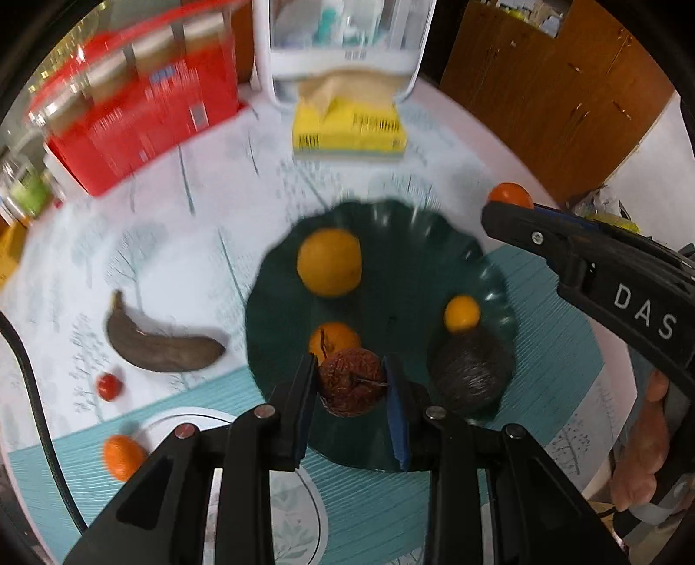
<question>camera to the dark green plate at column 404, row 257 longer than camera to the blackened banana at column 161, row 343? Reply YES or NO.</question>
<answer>YES</answer>
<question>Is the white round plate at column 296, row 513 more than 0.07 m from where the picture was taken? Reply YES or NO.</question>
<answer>YES</answer>
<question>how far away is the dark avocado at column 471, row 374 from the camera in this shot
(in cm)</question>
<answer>approximately 16.6 cm</answer>
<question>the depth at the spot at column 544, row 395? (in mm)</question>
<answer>approximately 215 mm</answer>
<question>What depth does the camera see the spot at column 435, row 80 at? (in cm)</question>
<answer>approximately 174.7 cm</answer>
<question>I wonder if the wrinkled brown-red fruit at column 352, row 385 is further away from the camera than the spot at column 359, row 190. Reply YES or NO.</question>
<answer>NO</answer>
